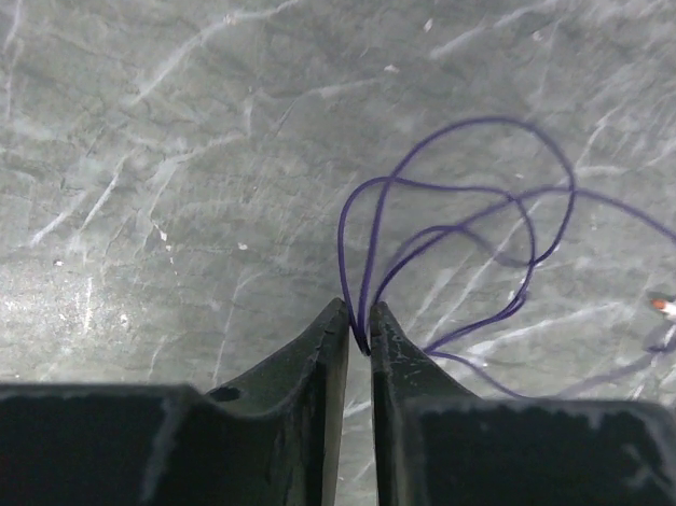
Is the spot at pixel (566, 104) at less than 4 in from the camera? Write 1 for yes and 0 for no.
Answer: 0
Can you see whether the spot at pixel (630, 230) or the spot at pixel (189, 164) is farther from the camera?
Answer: The spot at pixel (630, 230).
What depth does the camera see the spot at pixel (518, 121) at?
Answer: 7.2 in.
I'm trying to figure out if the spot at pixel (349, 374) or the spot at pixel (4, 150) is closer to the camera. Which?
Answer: The spot at pixel (4, 150).
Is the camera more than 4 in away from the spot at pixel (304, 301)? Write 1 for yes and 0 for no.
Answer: 1
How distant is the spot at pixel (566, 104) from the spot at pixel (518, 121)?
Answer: 0.9 in.
